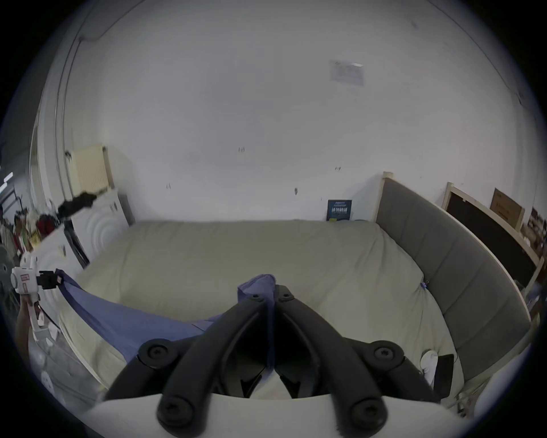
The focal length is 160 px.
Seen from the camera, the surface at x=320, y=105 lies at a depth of 795 millimetres.
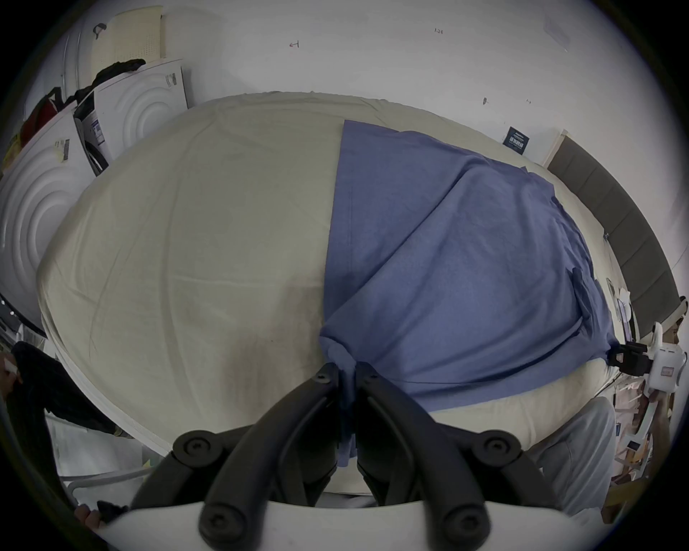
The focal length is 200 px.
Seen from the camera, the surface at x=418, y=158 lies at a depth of 293 millimetres.
